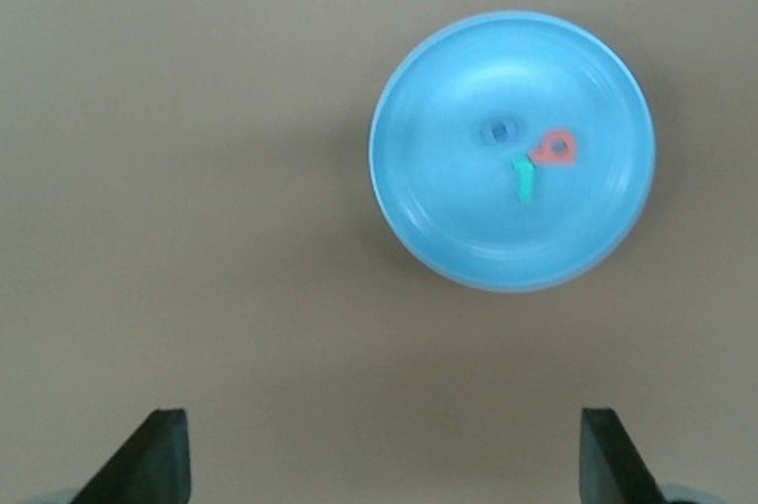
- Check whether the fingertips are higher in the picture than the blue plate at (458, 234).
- No.
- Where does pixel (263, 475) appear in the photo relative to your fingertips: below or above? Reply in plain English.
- In the photo, pixel (263, 475) is below the fingertips.
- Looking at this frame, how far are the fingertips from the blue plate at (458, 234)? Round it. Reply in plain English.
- Straight-line range from the fingertips to the blue plate at (458, 234): 0.33 m.
